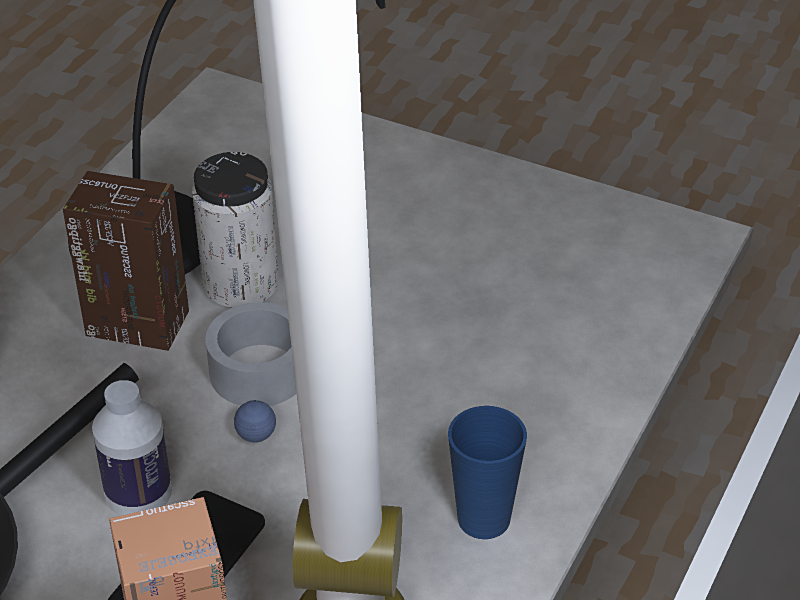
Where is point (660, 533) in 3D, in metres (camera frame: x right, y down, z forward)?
(0.406, 0.364, 2.617)

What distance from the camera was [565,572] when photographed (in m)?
1.479

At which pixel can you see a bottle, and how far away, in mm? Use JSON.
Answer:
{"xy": [131, 451], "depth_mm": 1469}

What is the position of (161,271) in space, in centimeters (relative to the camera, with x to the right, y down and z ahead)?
(-23.1, -2.8, 162.7)

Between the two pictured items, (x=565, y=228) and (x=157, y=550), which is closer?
(x=157, y=550)

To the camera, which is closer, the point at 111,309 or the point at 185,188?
the point at 111,309

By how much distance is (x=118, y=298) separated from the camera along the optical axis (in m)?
1.655

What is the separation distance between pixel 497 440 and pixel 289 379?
0.238 meters

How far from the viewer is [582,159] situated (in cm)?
332.3

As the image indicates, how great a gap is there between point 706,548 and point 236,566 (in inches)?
17.51

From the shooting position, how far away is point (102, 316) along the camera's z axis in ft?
5.508

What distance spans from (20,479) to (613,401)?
566 millimetres

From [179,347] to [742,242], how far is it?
61.2cm

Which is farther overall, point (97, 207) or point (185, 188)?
point (185, 188)

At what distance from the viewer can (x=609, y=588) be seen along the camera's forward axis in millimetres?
2539

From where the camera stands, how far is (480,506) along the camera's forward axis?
1.470m

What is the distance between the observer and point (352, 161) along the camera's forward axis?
99.7 centimetres

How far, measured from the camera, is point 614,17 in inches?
145.69
